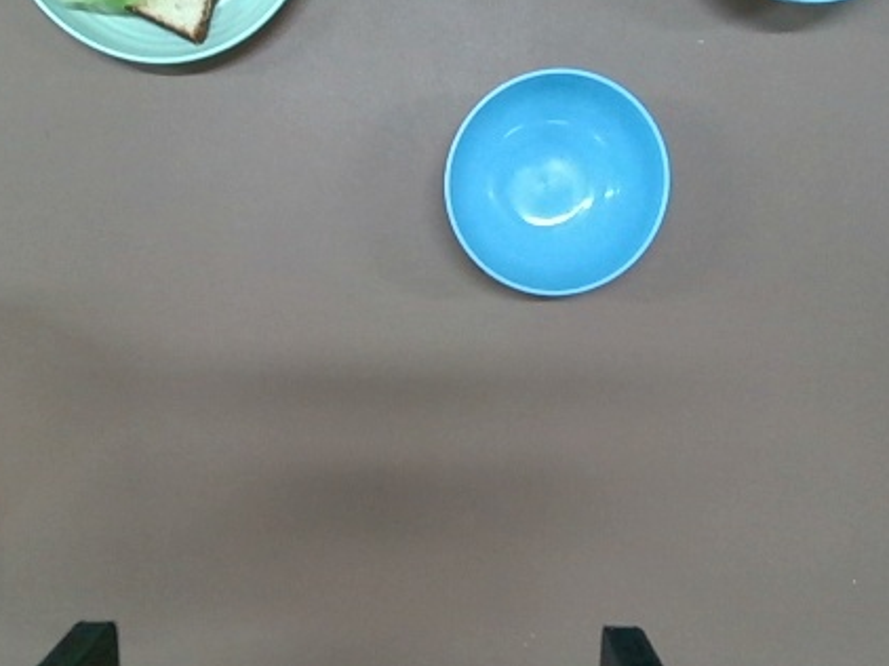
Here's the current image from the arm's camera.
> Do you know how wide the bowl seen at (557, 163) is (centimetres)? Answer in a sentence.
Measured across, the bowl seen at (557, 163) comes to 13.4 cm.
